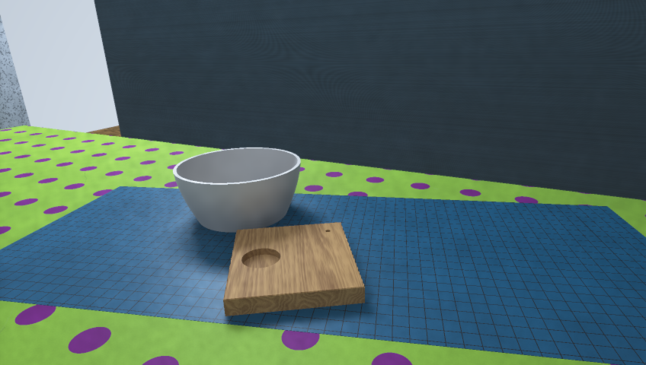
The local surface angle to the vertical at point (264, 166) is 15°.
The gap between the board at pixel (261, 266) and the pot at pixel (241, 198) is 1.4cm.
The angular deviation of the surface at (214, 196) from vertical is 12°.
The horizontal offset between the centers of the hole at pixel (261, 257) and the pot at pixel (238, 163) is 11.8cm.
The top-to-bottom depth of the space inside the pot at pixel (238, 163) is 5.0cm.
